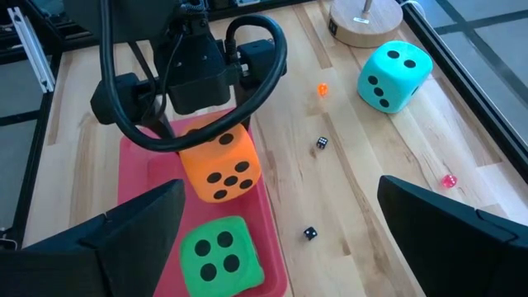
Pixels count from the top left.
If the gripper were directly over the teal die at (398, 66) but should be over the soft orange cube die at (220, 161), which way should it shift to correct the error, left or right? left
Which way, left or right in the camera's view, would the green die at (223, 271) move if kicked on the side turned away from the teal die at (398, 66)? right
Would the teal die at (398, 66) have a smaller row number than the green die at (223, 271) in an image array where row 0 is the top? yes
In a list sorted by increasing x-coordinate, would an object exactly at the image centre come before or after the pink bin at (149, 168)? after
